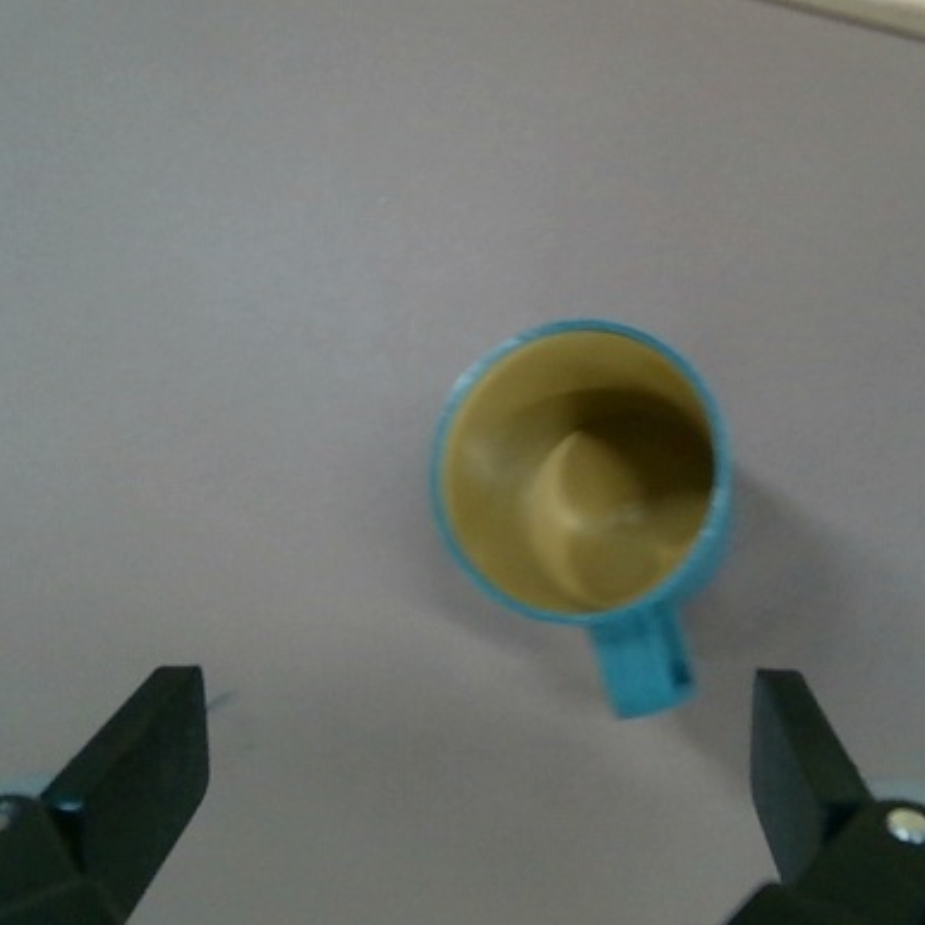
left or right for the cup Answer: right
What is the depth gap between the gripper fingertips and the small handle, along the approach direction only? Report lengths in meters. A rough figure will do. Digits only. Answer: 0.08
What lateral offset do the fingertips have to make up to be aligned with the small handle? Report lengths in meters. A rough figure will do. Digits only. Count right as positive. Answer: 0.04
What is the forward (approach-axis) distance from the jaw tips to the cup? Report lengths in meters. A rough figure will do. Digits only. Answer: 0.18
